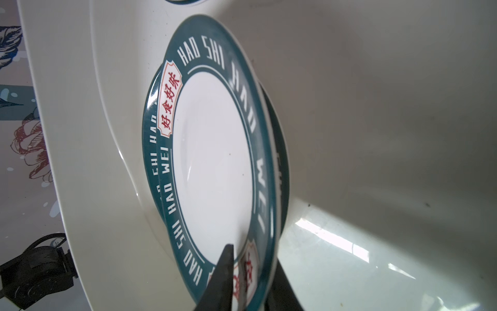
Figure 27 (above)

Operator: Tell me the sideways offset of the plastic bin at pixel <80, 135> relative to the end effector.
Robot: Looks like 17 centimeters left.
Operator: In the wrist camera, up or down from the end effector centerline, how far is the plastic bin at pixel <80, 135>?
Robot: Move 2 centimeters up.
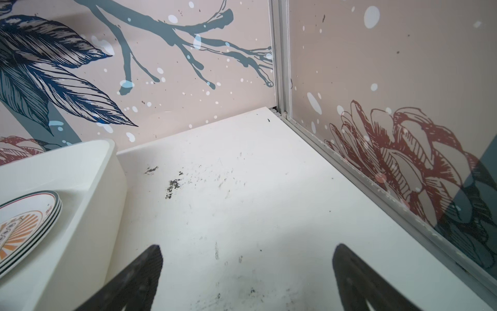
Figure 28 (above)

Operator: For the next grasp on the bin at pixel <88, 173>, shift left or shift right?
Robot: Pretty sure it's left.
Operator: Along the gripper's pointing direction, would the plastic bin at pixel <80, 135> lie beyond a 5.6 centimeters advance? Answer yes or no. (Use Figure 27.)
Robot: Yes
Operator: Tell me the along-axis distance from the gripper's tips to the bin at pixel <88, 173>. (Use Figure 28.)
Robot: 23 centimeters from the fingertips.
